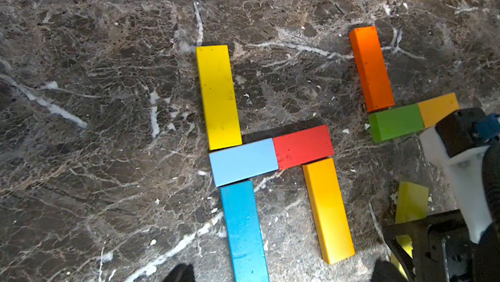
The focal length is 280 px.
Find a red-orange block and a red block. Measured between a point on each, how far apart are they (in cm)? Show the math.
Red-orange block: pixel (369, 60), depth: about 31.1 cm
Red block: pixel (301, 147), depth: about 27.0 cm
Difference in the image plane: about 11.9 cm
Depth difference = 31.1 - 27.0 = 4.1 cm
Distance = sqrt(difference in the image plane^2 + depth difference^2) = sqrt(11.9^2 + 4.1^2) = 12.6 cm
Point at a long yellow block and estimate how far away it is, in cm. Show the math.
Location: (331, 223)
Opposite edges: (313, 214), (344, 207)
Size in pixels = sqrt((344 - 313)^2 + (214 - 207)^2) = 32 px
True size: about 3.2 cm
Distance from the camera = focal length * true size / size in pixels = 280 * 3.2 / 32 = 28.0 cm
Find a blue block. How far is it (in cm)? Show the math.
Location: (243, 231)
Opposite edges: (229, 243), (261, 237)
Size in pixels = sqrt((261 - 229)^2 + (243 - 237)^2) = 33 px
True size: about 2.9 cm
Distance from the camera = focal length * true size / size in pixels = 280 * 2.9 / 33 = 24.6 cm
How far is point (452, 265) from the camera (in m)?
0.200
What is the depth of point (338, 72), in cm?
31.3
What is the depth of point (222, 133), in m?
0.251
